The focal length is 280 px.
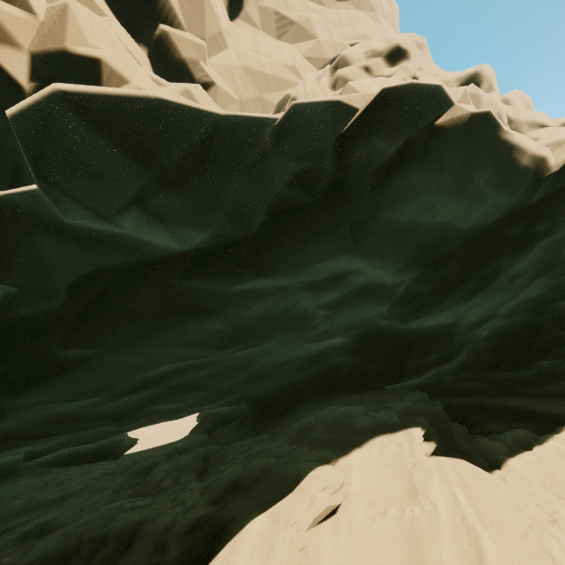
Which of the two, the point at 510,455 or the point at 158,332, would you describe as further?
the point at 510,455

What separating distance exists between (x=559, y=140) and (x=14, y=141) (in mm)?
14458

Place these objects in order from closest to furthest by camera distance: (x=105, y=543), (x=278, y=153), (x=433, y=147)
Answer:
1. (x=278, y=153)
2. (x=433, y=147)
3. (x=105, y=543)

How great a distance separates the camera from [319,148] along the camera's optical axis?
4.10 metres

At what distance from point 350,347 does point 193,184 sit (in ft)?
27.4

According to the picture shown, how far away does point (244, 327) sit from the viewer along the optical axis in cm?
643

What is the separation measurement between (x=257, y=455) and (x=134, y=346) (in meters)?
4.52

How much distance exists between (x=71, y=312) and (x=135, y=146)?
287cm

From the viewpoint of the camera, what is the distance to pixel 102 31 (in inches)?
328

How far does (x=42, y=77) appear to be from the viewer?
26.0ft

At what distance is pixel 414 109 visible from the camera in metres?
4.01

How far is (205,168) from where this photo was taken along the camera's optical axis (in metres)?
3.51

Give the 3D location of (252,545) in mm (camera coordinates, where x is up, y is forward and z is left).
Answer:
(-4111, 4422, 463)

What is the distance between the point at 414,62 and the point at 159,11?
1055cm

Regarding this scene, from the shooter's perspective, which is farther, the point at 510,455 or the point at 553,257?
the point at 553,257

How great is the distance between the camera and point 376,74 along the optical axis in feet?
27.5

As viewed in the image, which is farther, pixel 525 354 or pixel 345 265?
pixel 525 354

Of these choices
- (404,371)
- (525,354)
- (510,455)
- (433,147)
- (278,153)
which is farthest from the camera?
(525,354)

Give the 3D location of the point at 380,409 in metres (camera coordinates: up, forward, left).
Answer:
(-3.86, 8.62, -3.00)

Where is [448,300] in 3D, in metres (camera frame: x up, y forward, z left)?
(-0.51, 8.03, -4.71)

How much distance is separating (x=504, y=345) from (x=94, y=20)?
1884cm

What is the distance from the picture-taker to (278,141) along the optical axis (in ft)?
12.6

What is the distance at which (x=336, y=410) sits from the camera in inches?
319
